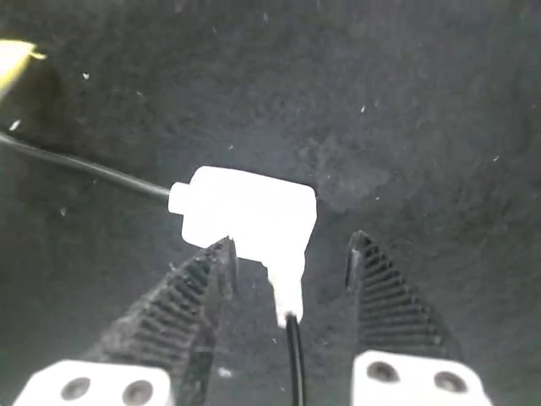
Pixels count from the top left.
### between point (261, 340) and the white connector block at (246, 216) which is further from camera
point (261, 340)

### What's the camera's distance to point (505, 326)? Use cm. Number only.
18.8

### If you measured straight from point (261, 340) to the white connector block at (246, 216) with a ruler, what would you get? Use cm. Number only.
8.1

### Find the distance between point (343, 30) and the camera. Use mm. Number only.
136

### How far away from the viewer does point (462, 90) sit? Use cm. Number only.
14.5

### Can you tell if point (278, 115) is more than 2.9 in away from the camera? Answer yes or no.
yes

